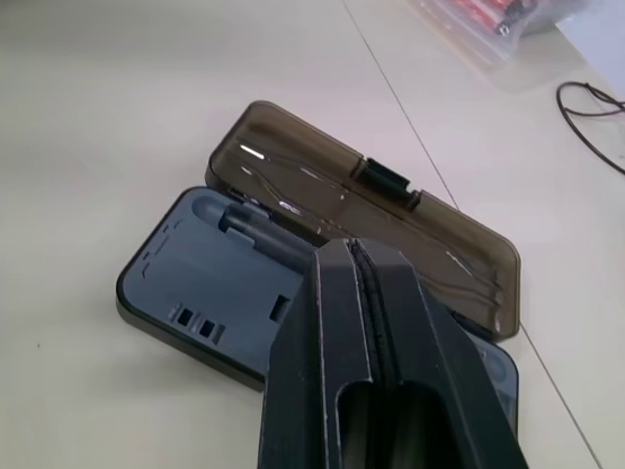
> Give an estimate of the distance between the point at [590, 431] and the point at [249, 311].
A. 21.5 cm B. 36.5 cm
A.
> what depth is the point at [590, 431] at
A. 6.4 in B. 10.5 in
B.
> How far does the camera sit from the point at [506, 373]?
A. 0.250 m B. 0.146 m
A.
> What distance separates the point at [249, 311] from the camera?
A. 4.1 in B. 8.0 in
B.
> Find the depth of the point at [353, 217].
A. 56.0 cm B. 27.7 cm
B.
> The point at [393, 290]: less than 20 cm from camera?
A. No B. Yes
B.
